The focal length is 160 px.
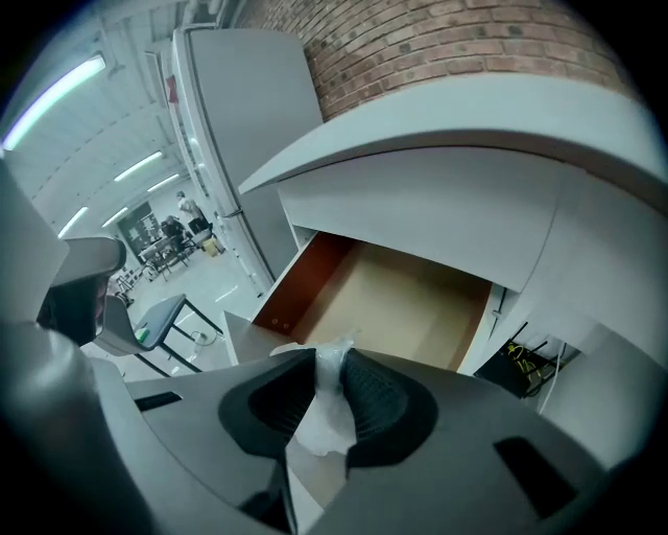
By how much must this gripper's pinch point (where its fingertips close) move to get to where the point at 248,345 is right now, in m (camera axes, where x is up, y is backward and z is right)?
(-0.053, -0.091, -0.109)

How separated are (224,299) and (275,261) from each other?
1.181 metres

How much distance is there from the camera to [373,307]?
0.271 m

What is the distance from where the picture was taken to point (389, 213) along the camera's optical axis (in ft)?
0.371

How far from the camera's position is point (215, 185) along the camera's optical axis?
43.9 cm

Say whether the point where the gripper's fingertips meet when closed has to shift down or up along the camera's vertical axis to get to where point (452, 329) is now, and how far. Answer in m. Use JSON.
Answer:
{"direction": "down", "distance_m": 0.033}

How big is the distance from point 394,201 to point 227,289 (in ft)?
6.200

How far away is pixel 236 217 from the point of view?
1.661ft

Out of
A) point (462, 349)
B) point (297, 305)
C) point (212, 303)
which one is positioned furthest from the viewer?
point (212, 303)

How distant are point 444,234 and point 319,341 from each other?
271mm

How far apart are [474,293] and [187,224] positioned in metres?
4.973

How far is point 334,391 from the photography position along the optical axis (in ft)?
0.318

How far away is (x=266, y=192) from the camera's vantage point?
0.553 meters

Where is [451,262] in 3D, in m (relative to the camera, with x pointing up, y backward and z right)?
(0.005, -0.093, 0.083)

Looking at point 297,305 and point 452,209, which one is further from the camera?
point 297,305

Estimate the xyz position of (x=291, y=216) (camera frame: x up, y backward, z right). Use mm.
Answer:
(94, -263, -68)

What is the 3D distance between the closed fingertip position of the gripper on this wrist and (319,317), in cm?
21.2

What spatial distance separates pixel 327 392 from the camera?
97 millimetres

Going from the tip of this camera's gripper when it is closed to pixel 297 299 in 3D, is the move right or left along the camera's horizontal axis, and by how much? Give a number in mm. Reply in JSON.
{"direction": "left", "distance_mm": 60}

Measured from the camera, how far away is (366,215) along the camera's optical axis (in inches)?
5.23

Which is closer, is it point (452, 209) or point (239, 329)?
point (452, 209)

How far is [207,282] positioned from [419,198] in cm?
250.9

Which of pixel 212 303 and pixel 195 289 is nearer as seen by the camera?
pixel 212 303

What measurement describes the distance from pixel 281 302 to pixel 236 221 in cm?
41.1

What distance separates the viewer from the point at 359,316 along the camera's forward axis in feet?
0.903

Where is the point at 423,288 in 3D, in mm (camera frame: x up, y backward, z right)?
(-31, -242, 155)

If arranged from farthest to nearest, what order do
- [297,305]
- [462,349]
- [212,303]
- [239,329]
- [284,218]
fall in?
1. [212,303]
2. [284,218]
3. [297,305]
4. [239,329]
5. [462,349]
